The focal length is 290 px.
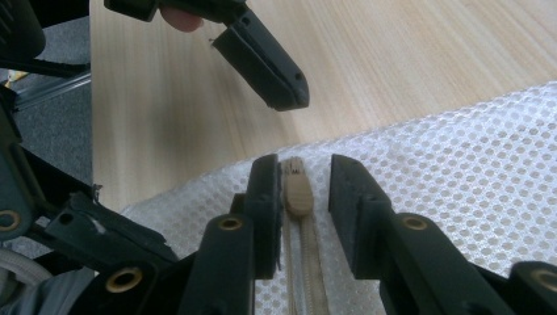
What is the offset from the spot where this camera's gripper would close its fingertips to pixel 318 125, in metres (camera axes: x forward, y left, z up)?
(0.016, -0.009, 0.021)

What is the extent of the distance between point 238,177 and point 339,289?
56 millimetres

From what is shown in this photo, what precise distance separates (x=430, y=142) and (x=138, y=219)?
13.0cm

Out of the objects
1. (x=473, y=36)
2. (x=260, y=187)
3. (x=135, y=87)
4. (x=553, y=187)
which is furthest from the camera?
(x=135, y=87)

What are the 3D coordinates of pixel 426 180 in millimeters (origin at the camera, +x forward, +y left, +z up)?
(111, -58, -9)

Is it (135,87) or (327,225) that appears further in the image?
(135,87)

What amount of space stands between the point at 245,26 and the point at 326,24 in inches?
2.49

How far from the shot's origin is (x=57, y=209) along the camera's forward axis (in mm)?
76

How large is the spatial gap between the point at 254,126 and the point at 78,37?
1.254 m

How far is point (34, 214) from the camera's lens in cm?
7.2

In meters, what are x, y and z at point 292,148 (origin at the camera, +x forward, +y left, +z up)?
(0.127, -0.006, 0.004)

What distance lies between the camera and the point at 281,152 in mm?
127

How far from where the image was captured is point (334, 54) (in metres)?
0.140

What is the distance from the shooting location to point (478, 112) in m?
0.115

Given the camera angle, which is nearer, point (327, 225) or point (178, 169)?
point (327, 225)

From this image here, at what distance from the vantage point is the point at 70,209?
0.075m

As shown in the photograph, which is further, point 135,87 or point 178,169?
point 135,87

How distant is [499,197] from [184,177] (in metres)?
0.129

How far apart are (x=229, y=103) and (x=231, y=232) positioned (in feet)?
0.302

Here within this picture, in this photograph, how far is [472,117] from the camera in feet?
0.379

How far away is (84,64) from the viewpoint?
0.982 metres

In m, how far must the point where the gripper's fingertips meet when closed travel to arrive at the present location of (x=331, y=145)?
0.022

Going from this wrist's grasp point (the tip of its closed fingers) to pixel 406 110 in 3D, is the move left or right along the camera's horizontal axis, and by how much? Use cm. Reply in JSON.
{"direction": "right", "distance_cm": 4.6}

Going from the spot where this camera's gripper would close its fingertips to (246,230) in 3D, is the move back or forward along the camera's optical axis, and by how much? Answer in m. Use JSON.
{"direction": "back", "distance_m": 0.048}

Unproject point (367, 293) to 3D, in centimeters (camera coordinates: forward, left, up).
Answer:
(9.7, -3.0, -4.6)

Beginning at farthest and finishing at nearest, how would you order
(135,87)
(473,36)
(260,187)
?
(135,87)
(473,36)
(260,187)

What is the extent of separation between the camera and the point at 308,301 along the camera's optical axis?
0.104 m
